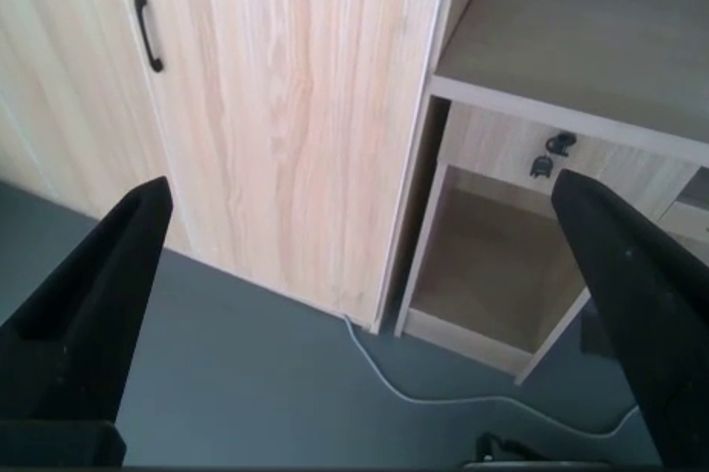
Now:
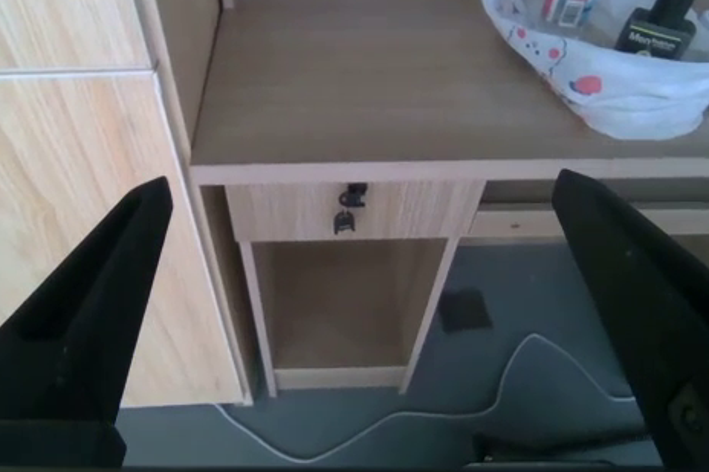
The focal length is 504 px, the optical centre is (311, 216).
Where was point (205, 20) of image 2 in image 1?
out of view
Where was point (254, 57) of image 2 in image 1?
[506, 12]
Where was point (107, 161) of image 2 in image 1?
[372, 52]
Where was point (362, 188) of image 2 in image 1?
[572, 140]
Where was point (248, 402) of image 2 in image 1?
[374, 330]
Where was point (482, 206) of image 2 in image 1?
[683, 198]
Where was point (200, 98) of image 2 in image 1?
[453, 30]
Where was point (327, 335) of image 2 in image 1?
[467, 299]
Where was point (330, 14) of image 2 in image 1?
out of view
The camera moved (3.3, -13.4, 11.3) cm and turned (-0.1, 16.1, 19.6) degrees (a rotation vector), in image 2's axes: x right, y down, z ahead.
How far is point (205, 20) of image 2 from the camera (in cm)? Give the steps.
In image 1: out of view, so can't triangulate
Depth by eye ≈ 60.5 cm
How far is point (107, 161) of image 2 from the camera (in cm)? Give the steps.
In image 1: (372, 52)
Lens distortion: small
With the camera's turn undone = (372, 52) rotated by (0.1, -16.1, -19.6) degrees = (172, 61)
Shift in y = 61 − 161 = -100 px
Pixels from centre = 61 − 216 = -155 px
Depth = (focal length × move down − pixels from centre × move ahead) ÷ shift = (504 × (-13.4) − (-155) × 11.3) ÷ (-100) = (-6753.6 − (-1751.5)) ÷ (-100) = -5002.1 ÷ (-100) = 50.0 cm
